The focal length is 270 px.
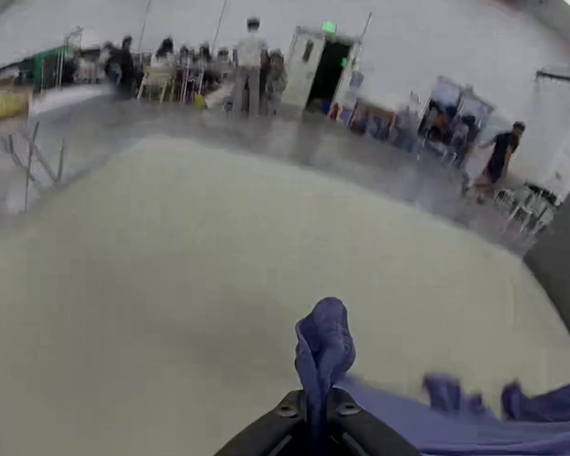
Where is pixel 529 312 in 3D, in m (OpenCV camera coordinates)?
(0.853, 0.258, 0.637)

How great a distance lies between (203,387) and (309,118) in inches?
227.53

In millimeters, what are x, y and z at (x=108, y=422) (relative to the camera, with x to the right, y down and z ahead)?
(-238, 231, 232)

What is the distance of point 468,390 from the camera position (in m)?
0.367

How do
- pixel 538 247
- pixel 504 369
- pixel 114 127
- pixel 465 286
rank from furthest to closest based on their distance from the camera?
1. pixel 114 127
2. pixel 538 247
3. pixel 465 286
4. pixel 504 369

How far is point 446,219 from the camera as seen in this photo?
8.817 ft

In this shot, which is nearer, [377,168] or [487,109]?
[377,168]

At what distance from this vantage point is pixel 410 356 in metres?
0.422

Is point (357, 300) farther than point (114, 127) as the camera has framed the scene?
No

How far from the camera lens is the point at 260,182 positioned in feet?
2.932

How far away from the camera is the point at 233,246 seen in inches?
22.98

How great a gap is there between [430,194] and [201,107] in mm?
3858

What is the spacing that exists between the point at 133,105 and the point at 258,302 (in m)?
4.898

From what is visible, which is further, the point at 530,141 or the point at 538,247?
the point at 530,141

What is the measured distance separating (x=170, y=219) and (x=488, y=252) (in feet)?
3.921

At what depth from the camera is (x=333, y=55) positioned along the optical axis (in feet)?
17.807

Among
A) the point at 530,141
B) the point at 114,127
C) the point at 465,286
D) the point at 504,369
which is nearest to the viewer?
the point at 504,369

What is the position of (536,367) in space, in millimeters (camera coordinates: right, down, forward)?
(684, 347, 432)

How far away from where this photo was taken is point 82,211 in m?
0.574

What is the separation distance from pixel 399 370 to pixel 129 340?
452mm

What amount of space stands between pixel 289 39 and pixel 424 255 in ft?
21.049

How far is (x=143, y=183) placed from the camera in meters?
0.747

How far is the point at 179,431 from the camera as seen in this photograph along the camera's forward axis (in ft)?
0.823
